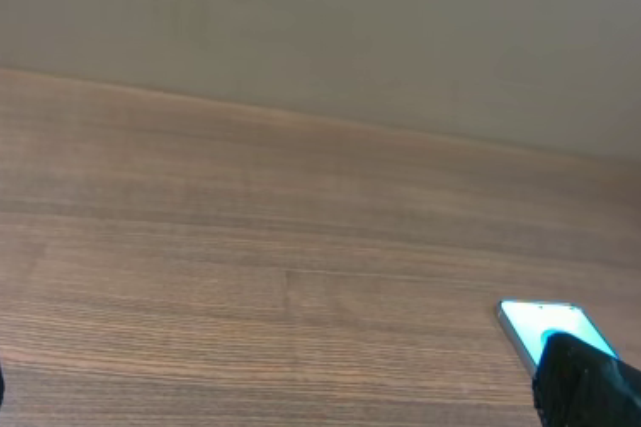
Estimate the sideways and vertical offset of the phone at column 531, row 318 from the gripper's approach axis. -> Right by 18.4 centimeters, down by 19.6 centimeters
